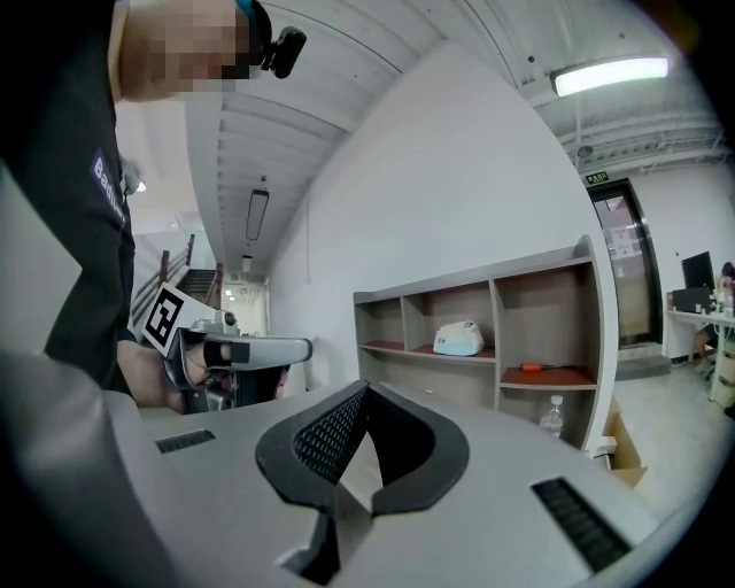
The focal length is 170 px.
(1) Tell me if the tissues at 458,339 is beyond 0.2 m from the camera. Write 1 for yes and 0 for no.
Solution: 1
(2) Straight-line distance, the spot at pixel 291,233 to the tissues at 458,339 in meters?
Solution: 2.597
(3) Let me check the distance from the spot at pixel 231,326 to the spot at pixel 339,411. [meters]
Solution: 0.197
(4) Quick sanity check: the spot at pixel 291,233 more than 4 m out from the camera? Write 1 for yes and 0 for no.
Solution: 0
(5) The spot at pixel 230,286 from the spot at pixel 488,194, distance in meters?
Solution: 5.289
(6) Find which of the spot at pixel 488,194 and the spot at pixel 339,411 lies farther from the camera.
Solution: spot at pixel 488,194
(7) Which object has the greater depth, the spot at pixel 230,286 or the spot at pixel 339,358?
Solution: spot at pixel 230,286
